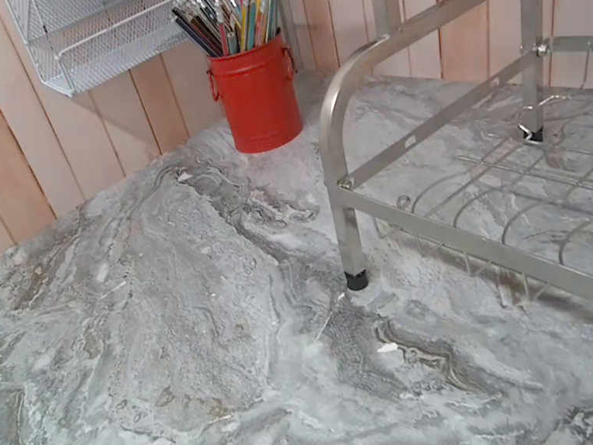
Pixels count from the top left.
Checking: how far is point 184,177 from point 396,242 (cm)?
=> 31.7 centimetres
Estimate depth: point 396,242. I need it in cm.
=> 43.4 centimetres
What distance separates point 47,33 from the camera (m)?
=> 0.536 metres
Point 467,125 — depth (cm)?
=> 56.4 centimetres
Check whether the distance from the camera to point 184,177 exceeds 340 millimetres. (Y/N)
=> Y
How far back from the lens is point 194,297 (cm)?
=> 43.8 centimetres
